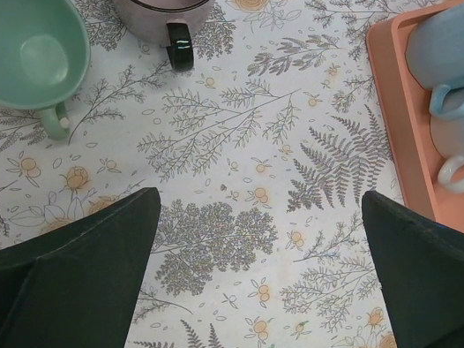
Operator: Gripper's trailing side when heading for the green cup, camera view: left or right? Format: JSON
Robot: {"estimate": "right"}
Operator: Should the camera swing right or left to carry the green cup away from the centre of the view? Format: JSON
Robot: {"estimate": "right"}
